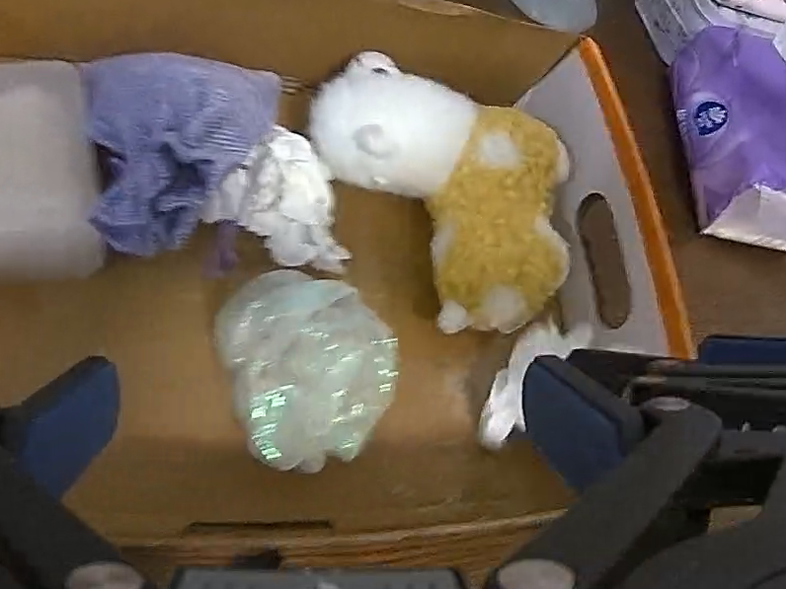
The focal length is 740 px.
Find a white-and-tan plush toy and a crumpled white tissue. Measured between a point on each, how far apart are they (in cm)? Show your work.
White-and-tan plush toy: at (486, 206), depth ≈ 30.2 cm
Crumpled white tissue: at (293, 196), depth ≈ 30.1 cm
Offset across the image ≈ 8.0 cm
Depth offset = 30.2 - 30.1 = 0.1 cm
Total distance = sqrt(offset across the image^2 + depth offset^2) = sqrt(8.0^2 + 0.1^2) = 8.0 cm
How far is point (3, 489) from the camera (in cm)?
7.4
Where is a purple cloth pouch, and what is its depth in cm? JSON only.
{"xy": [170, 157], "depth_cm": 24.2}
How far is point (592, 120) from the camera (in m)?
0.34
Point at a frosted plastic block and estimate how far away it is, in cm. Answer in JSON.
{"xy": [2, 186], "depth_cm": 25.1}
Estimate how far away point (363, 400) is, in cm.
24.5
